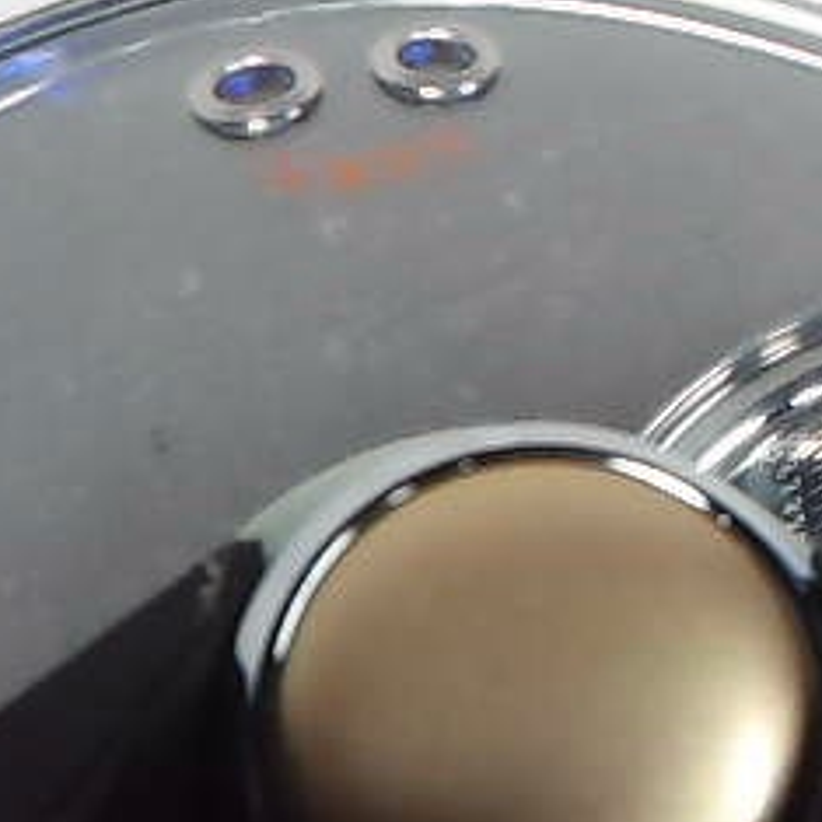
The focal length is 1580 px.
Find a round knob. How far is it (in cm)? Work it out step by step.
Location: (540, 732)
Endpoints: (267, 734), (816, 734)
Apparent size = 816 - 267 = 549 px
Real size ~ 3.7 cm
Depth = focal length * real size / apparent size = 1580 * 3.7 / 549 = 10.6 cm
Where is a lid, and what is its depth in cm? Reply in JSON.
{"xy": [215, 229], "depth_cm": 20.1}
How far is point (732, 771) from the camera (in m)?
0.105
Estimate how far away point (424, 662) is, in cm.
10.8
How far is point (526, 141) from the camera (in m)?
0.208
